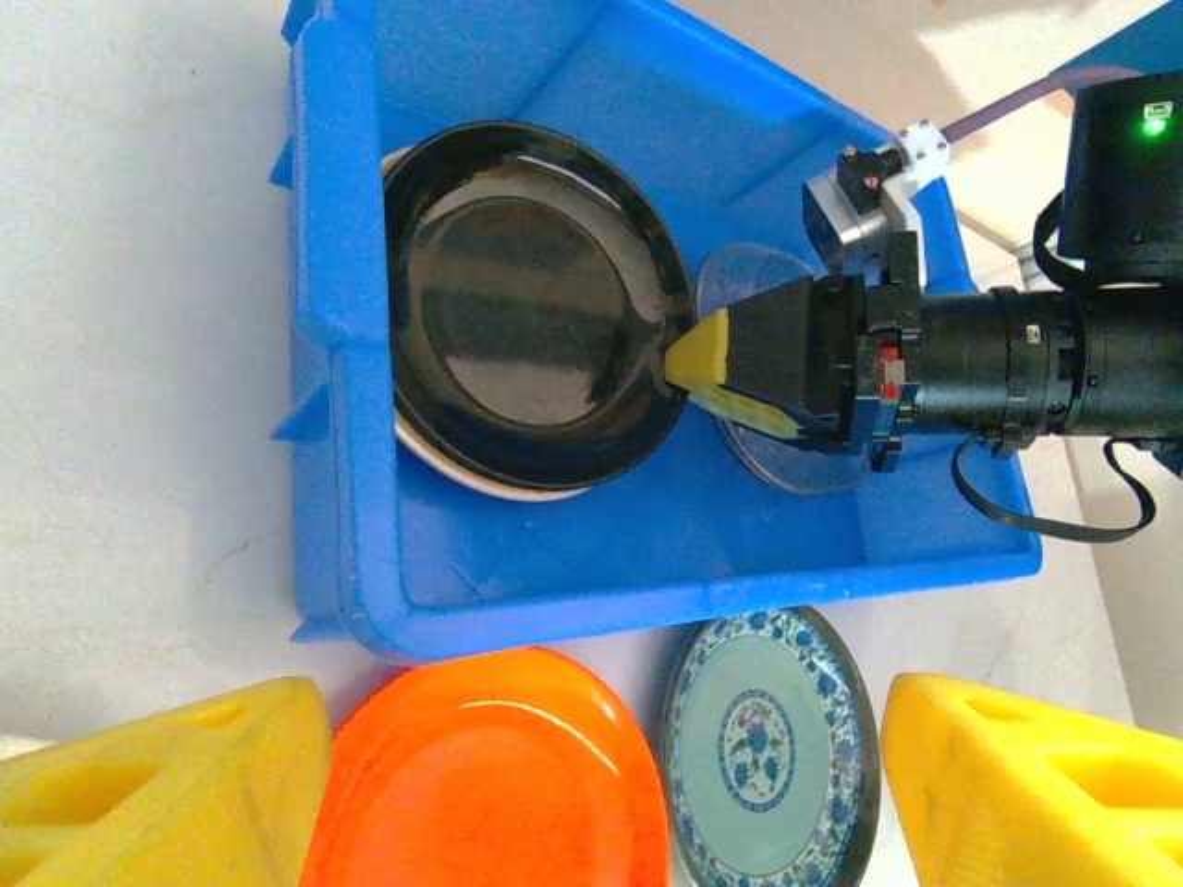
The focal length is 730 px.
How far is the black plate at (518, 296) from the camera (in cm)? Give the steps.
Actual span ≈ 15.2 cm
Edges: (533, 126), (550, 499)
Apparent span = √((550 - 533)² + (499 - 126)²) = 373 px
Distance = focal length · actual span / apparent span = 730 · 15.2 / 373 = 29.7 cm
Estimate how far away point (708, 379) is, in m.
0.29
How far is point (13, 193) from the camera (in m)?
0.22
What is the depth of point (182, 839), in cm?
6.4
